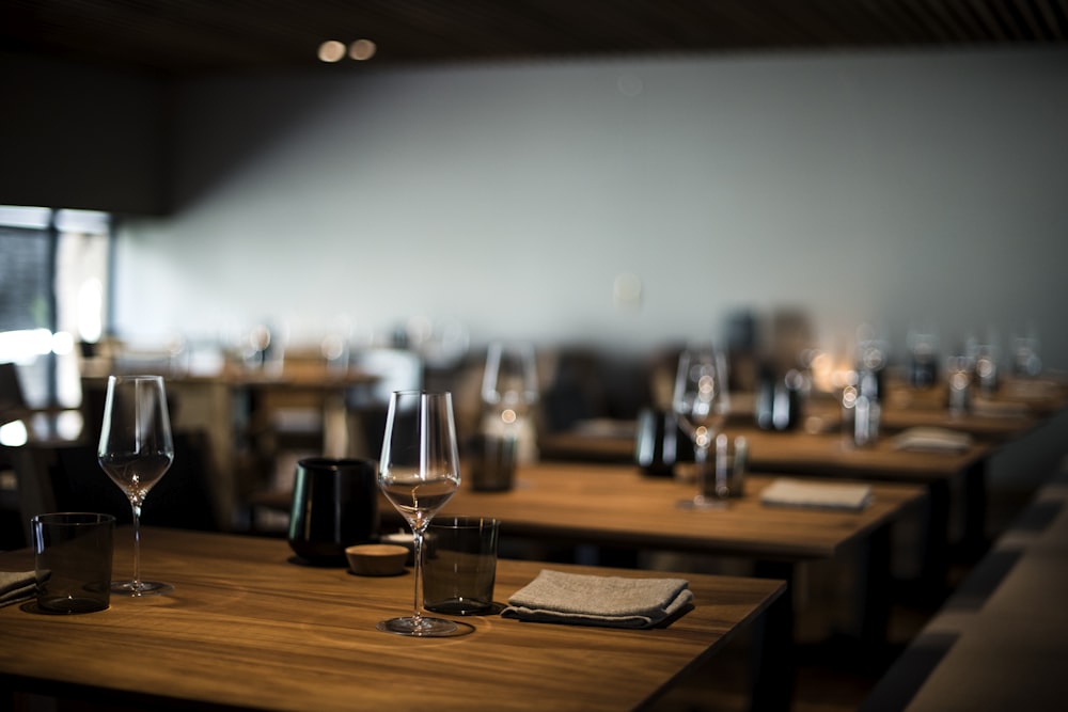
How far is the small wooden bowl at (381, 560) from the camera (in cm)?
189.4
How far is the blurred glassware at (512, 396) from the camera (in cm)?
307.4
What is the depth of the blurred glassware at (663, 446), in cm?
313.3
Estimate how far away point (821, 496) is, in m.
2.709
